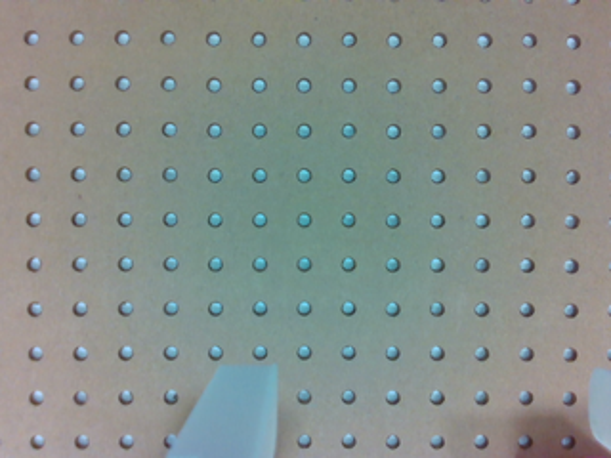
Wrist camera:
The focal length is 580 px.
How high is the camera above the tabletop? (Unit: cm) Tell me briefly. The camera is at 32.5 centimetres.
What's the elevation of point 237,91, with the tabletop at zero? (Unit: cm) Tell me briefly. Its height is 0.0 centimetres.
